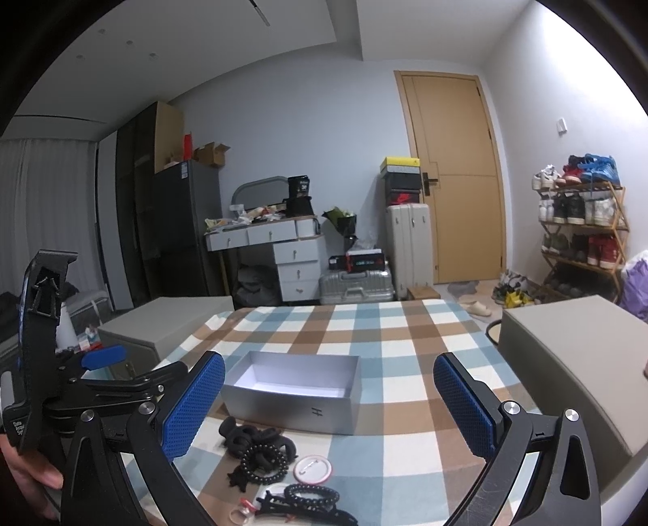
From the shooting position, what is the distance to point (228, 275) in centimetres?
219.9

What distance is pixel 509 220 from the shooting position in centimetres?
193.2

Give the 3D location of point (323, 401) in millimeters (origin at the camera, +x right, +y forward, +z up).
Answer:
(-8, 260, -137)

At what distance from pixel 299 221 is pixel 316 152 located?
0.785 metres

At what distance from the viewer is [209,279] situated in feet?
6.663

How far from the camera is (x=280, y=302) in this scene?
6.700 ft

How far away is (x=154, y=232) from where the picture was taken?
78.58 inches

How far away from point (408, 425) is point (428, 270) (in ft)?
5.173

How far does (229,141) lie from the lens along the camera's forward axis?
2127 mm

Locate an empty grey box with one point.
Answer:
(296, 391)

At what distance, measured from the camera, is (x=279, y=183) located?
83.43 inches

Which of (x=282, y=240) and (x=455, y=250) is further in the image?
(x=455, y=250)

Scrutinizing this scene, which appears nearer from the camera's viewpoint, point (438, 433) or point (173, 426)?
point (173, 426)

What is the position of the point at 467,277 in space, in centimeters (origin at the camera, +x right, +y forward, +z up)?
(133.4, 217.2, 3.6)

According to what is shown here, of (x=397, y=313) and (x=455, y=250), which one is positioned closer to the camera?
(x=397, y=313)

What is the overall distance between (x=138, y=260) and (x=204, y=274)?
102.9 cm

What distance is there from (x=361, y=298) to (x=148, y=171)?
2.368 meters

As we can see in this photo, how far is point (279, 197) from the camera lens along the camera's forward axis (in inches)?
84.49

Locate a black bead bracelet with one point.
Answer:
(263, 461)
